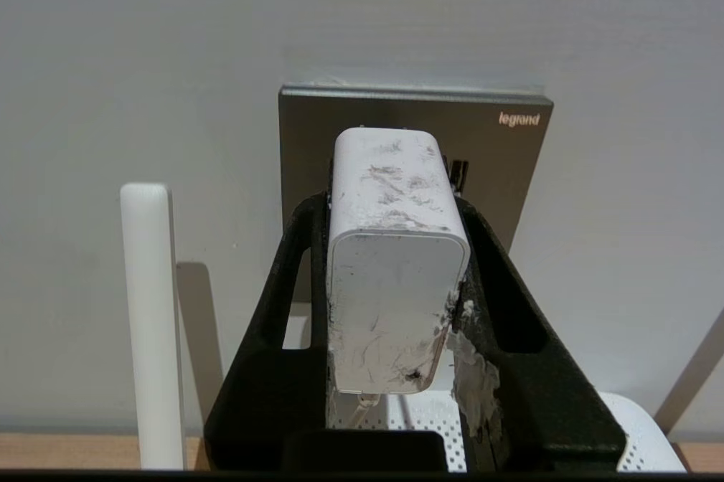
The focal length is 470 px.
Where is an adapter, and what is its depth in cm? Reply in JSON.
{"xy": [395, 267], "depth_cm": 10.2}
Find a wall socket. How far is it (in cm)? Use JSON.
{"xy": [502, 152], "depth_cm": 15.9}
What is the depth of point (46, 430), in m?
0.241
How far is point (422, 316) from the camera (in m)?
0.111
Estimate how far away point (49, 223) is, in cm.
17.8
